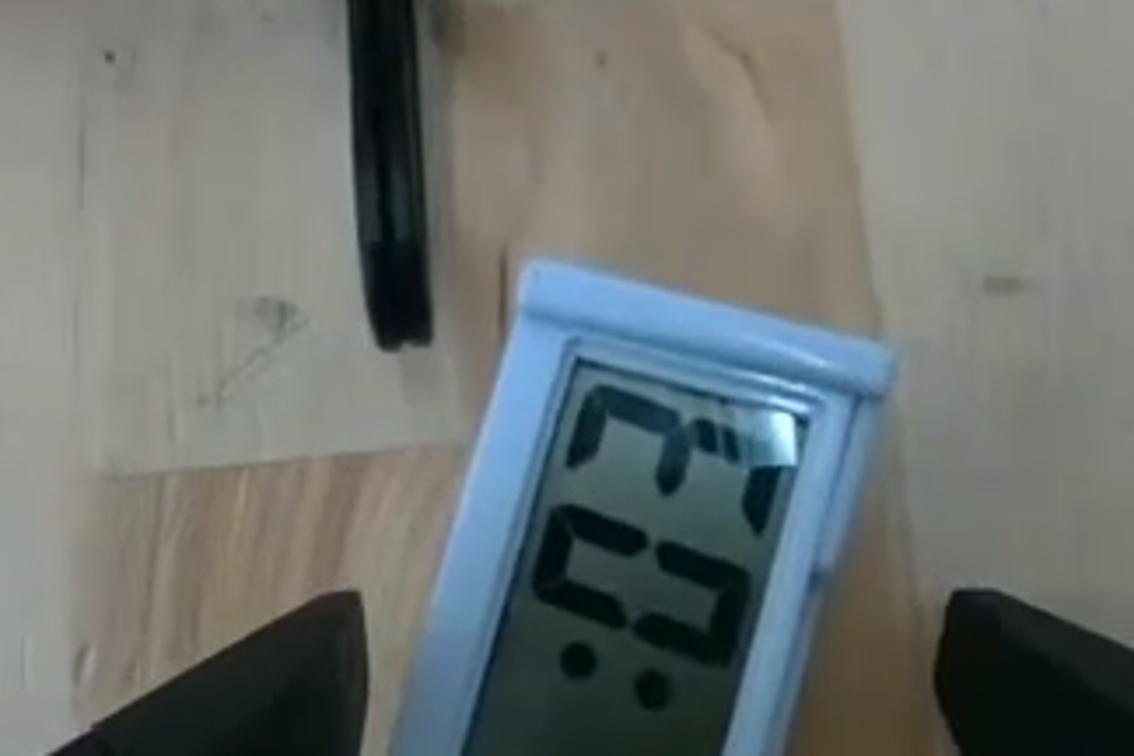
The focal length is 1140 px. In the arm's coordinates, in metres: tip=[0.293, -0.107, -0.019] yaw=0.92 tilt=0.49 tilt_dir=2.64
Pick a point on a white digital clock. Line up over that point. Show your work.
White digital clock: at (638, 652)
Where the gripper would land: (668, 632)
Offset right in the picture ~ -0.003 m
Offset up in the picture ~ -0.001 m
Picture right, in the arm's axes = (cos(yaw), sin(yaw)) = (cos(0.92), sin(0.92)) = (0.606, 0.796)
Picture up, in the arm's axes = (-sin(yaw), cos(yaw)) = (-0.796, 0.606)
Move = offset right * picture right + offset up * picture up = -0.003 * (0.606, 0.796) + (-0.001) * (-0.796, 0.606) = (-0.001, -0.003) m
Goal = tip + move = (0.293, -0.107) + (-0.001, -0.003) = (0.292, -0.110) m
Distance to move = sqrt((-0.001)**2 + (-0.003)**2) = 0.003 m
Lined up before the move (within 0.02 m)? 0.003 < 0.02, so yes
